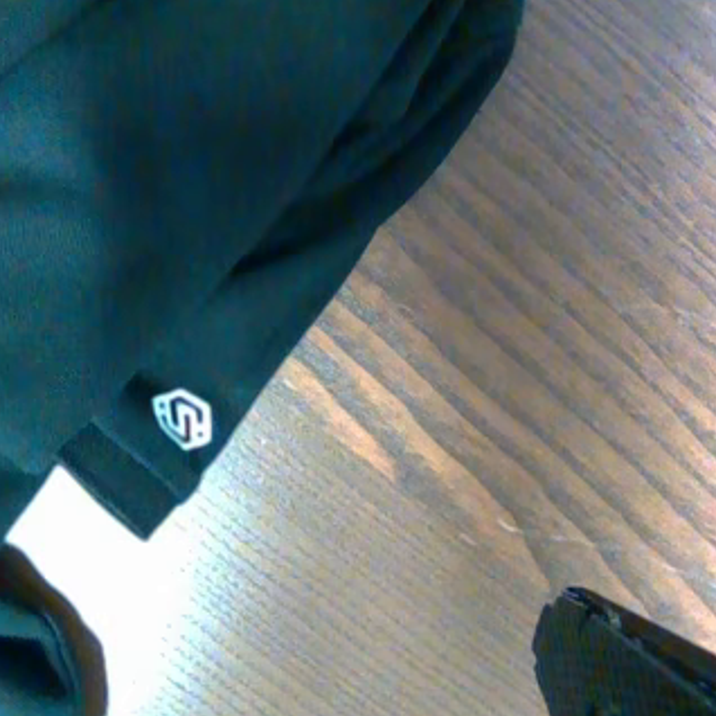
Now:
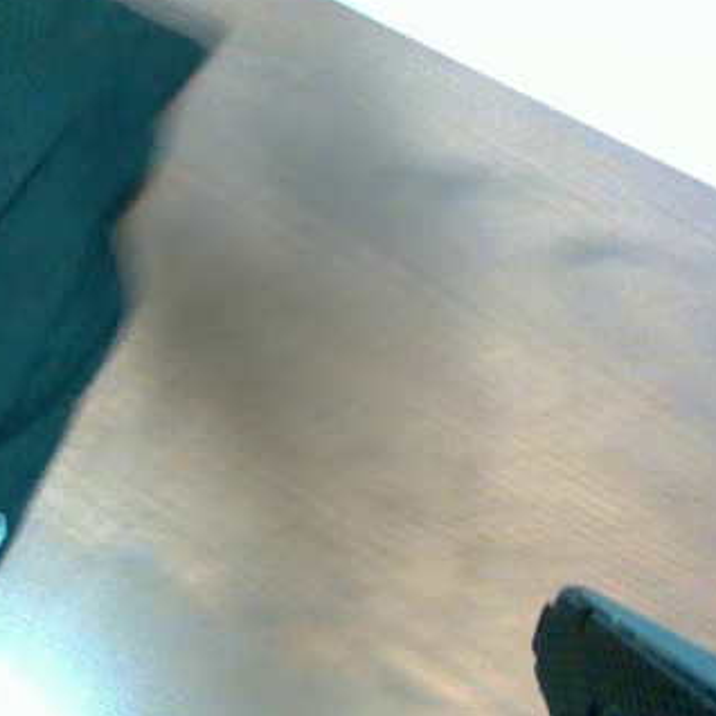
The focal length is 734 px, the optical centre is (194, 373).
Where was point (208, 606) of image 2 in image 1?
[511, 580]
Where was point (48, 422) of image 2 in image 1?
[328, 251]
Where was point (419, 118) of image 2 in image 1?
out of view
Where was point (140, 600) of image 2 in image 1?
[412, 551]
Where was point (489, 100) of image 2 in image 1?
out of view
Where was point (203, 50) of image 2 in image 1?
out of view
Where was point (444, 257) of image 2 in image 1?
out of view
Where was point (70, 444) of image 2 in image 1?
[351, 290]
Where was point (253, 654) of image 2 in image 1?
hidden
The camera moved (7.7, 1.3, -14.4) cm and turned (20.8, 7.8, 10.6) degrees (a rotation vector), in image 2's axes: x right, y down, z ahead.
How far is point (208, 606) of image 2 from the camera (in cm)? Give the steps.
Same point in image 1: (511, 580)
Lens distortion: small
With the camera's turn undone = (511, 580) rotated by (-20.8, -7.8, -10.6) degrees = (503, 826)
Parallax in x = 503 − 208 = 295 px
Pixels from centre = 503 − 194 = 309 px
Depth = (focal length × move right − pixels from centre × move ahead) ÷ parallax = (734 × 7.7 − 309 × (-14.4)) ÷ 295 = (5651.8 − (-4449.6)) ÷ 295 = 10101.4 ÷ 295 = 34.2 cm
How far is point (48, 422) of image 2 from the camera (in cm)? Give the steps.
Same point in image 1: (328, 251)
Lens distortion: small
With the camera's turn undone = (328, 251) rotated by (-20.8, -7.8, -10.6) degrees = (227, 506)
Parallax in x = 227 − 48 = 179 px
Pixels from centre = 227 − 194 = 33 px
Depth = (focal length × move right − pixels from centre × move ahead) ÷ parallax = (734 × 7.7 − 33 × (-14.4)) ÷ 179 = (5651.8 − (-475.2)) ÷ 179 = 6127 ÷ 179 = 34.2 cm
